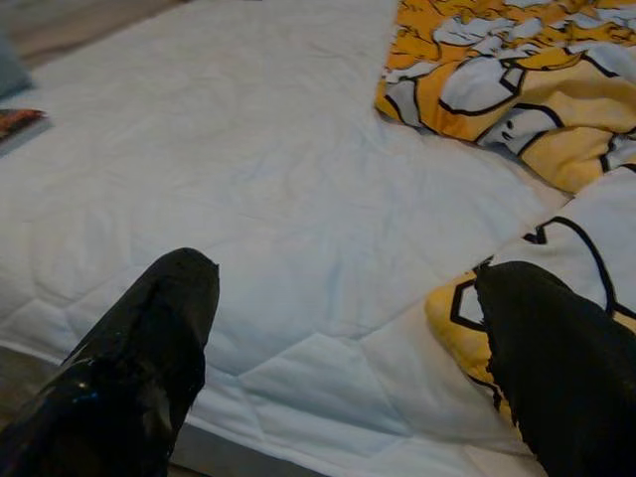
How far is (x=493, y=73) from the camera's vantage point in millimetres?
439

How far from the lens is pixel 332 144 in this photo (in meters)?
0.508

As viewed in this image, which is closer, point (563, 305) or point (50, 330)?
point (563, 305)

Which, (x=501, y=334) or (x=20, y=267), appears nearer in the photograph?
(x=501, y=334)

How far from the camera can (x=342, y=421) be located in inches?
12.59

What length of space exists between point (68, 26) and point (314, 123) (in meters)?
0.789

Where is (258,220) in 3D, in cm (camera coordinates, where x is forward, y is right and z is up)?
(41.6, -5.9, 1.5)

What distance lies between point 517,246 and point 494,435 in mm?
139

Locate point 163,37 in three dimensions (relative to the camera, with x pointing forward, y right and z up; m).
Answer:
(0.984, -0.375, 0.485)

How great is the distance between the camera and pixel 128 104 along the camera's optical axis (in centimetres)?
67.8

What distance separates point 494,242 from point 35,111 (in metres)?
0.680

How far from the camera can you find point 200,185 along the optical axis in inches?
18.70

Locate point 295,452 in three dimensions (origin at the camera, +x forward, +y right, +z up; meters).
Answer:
(0.334, -0.017, -0.182)

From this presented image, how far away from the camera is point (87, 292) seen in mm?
392

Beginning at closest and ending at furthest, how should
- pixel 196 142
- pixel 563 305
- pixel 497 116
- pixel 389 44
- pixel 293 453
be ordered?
pixel 563 305
pixel 293 453
pixel 497 116
pixel 196 142
pixel 389 44

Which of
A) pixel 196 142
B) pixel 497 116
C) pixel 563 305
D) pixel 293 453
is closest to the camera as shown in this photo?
pixel 563 305

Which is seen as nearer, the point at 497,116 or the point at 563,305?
the point at 563,305

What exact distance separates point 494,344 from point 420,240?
10.99 inches

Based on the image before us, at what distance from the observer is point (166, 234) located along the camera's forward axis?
417 mm

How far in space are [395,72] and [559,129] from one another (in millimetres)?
318

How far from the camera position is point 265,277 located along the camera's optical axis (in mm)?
362

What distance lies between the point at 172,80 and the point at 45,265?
457 millimetres

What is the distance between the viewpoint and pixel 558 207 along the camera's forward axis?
0.374m
